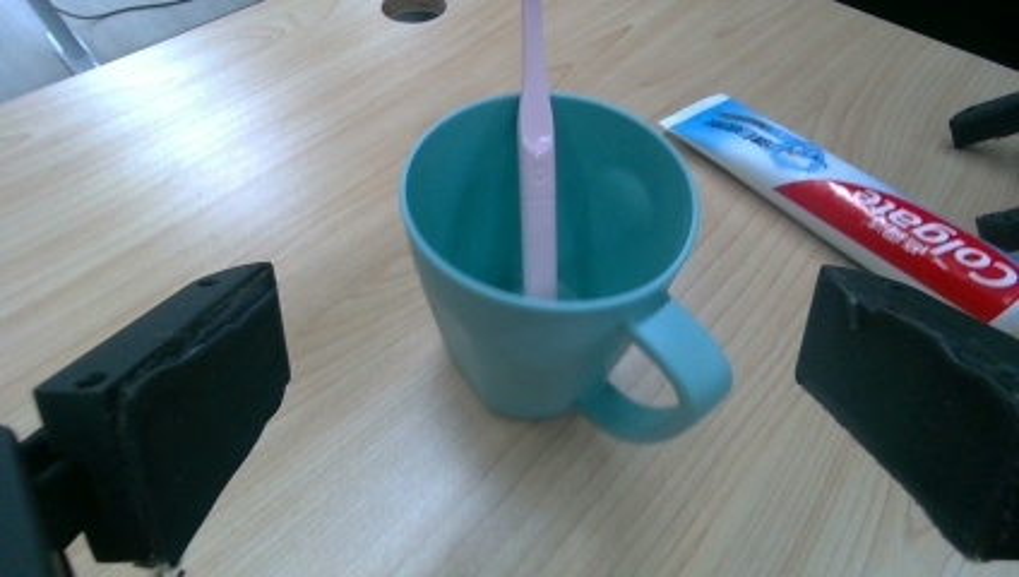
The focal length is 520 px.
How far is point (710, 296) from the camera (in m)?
0.253
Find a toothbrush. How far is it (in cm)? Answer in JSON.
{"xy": [537, 131], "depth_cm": 16.4}
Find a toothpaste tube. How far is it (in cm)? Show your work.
Pixel: (854, 210)
Endpoints: (832, 241), (869, 177)
Size in the image = √((869 − 832)² + (241 − 177)²) = 74 px
Actual size ≈ 3.6 cm
Depth = focal length × actual size / size in the image = 520 × 3.6 / 74 = 25.3 cm
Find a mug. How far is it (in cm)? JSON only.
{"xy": [537, 349], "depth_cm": 15.1}
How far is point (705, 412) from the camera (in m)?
0.137
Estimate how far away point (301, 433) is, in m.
0.210
